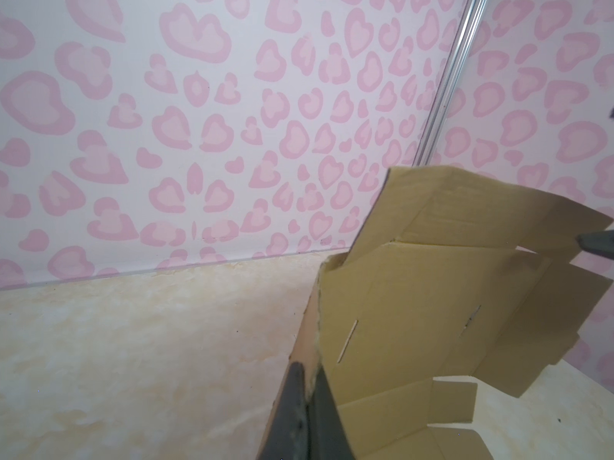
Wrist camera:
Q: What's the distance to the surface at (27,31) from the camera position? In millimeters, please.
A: 310 mm
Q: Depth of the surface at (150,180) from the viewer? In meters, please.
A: 0.438 m
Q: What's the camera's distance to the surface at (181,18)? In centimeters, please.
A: 37.9 cm
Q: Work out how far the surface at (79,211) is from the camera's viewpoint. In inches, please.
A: 15.9 in
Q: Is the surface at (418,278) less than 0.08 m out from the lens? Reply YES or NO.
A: NO
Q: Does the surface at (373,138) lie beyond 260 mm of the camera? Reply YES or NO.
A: YES
